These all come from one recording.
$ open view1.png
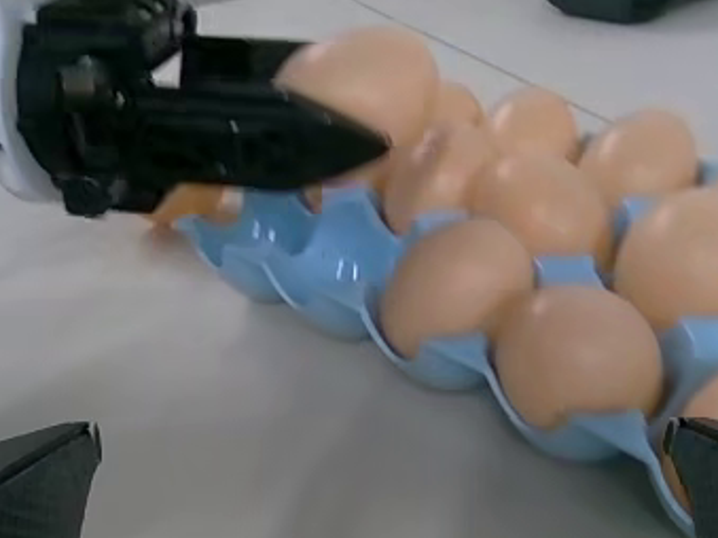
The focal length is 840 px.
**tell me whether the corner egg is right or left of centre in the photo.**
right

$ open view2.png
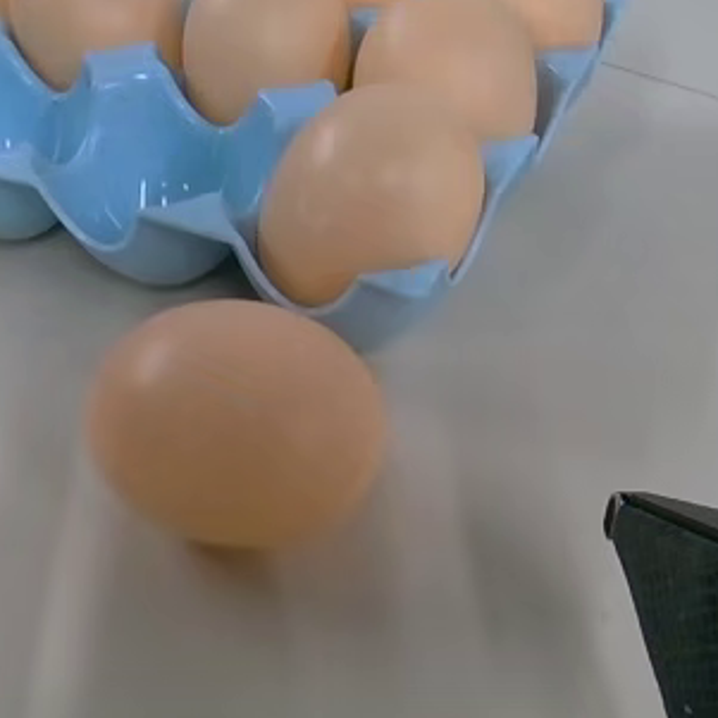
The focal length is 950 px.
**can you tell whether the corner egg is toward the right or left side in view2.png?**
left

